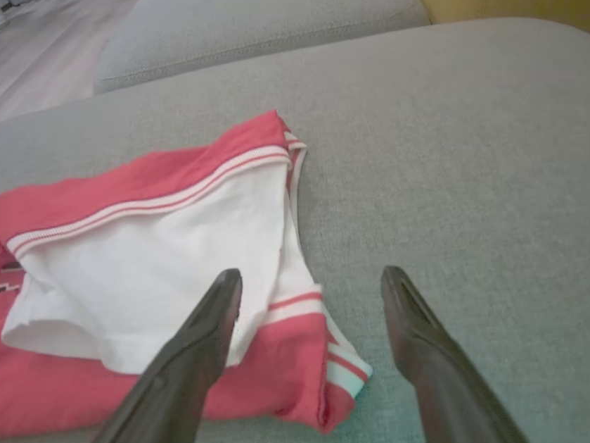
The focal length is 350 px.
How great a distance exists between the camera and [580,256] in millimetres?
158

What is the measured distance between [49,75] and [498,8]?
190.3 centimetres

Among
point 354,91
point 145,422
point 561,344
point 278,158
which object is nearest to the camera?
point 145,422

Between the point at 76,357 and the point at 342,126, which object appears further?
the point at 342,126

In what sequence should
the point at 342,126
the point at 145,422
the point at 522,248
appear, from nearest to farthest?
the point at 145,422 < the point at 522,248 < the point at 342,126

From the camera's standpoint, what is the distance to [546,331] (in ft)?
0.46

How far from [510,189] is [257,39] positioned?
449 mm

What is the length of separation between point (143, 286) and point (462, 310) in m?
0.15

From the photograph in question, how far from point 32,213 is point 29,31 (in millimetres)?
2933

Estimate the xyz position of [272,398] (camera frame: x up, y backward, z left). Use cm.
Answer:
(-6.8, -12.9, 0.9)

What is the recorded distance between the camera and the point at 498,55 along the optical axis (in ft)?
0.98

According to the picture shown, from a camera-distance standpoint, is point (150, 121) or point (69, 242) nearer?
point (69, 242)

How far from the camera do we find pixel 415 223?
0.18 meters

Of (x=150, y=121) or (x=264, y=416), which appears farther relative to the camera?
(x=150, y=121)

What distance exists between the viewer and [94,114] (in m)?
0.34

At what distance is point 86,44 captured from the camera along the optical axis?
187.8 cm

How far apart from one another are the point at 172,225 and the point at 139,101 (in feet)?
0.69

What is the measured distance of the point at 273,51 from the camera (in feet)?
1.74

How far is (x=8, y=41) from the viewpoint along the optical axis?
2278mm

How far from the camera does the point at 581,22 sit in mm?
460

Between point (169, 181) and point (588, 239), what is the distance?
0.754 feet

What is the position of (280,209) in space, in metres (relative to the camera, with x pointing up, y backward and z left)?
(0.006, -0.185, 0.007)

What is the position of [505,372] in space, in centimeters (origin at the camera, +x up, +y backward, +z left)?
(-6.1, -13.2, -8.5)
